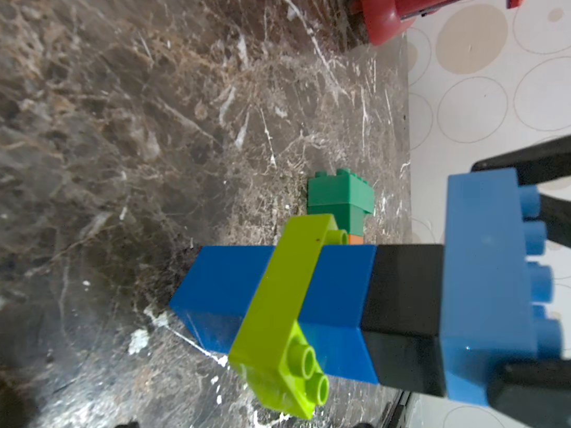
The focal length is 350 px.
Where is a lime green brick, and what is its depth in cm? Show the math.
Location: (280, 310)
Endpoints: (273, 410), (300, 216)
Size in the image = sqrt((300 - 273)**2 + (410 - 216)**2) = 196 px
Actual size ~ 6.8 cm
Distance = focal length * actual size / size in the image = 350 * 6.8 / 196 = 12.1 cm
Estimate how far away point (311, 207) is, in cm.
25.4
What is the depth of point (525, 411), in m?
0.082
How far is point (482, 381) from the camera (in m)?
0.089
